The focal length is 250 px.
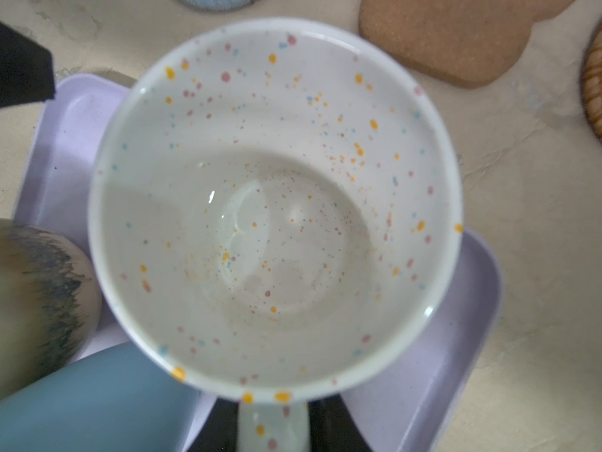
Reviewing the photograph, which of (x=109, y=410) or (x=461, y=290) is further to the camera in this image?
(x=461, y=290)

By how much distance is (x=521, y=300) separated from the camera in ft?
0.511

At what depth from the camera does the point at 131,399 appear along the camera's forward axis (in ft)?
0.352

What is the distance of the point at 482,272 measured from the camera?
14.9 cm

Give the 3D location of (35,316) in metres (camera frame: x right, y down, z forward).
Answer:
(-0.130, 0.042, 0.114)

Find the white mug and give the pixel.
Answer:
[274, 203]

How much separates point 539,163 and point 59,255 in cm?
27.5

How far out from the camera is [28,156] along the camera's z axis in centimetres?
16.3

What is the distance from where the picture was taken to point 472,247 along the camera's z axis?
151 mm

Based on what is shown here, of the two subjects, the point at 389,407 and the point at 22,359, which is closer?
the point at 22,359

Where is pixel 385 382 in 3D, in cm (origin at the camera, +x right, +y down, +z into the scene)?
(5.0, 8.8, 15.9)

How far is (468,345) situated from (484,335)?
1.0cm

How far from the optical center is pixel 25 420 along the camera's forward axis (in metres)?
0.082

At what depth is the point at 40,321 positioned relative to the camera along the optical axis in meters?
0.116

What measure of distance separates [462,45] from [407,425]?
20.6 cm

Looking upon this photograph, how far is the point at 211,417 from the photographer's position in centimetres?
6.3

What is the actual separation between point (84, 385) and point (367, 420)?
0.152 metres

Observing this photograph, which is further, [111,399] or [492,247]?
[492,247]
